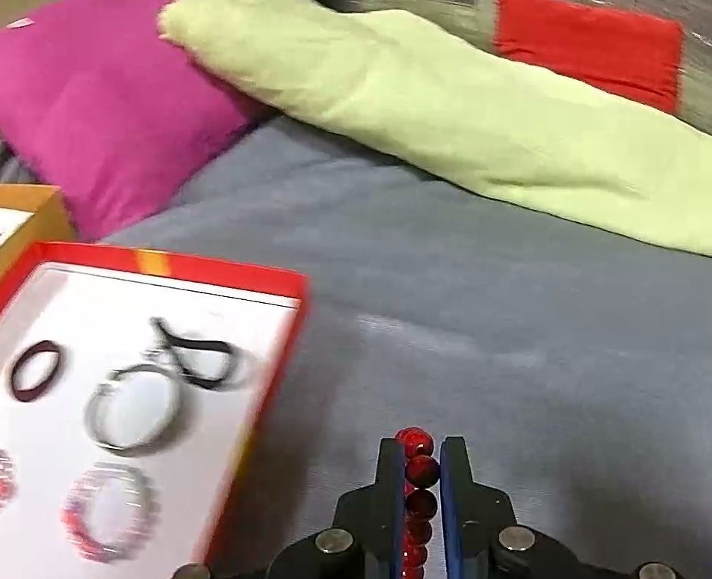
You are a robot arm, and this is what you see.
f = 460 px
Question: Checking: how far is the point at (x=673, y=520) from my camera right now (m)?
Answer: 0.188 m

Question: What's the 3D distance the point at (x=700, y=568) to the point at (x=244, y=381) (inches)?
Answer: 11.3 in

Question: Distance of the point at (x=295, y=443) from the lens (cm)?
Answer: 23.4 cm

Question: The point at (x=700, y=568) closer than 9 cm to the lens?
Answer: no

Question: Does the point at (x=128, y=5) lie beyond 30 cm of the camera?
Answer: yes

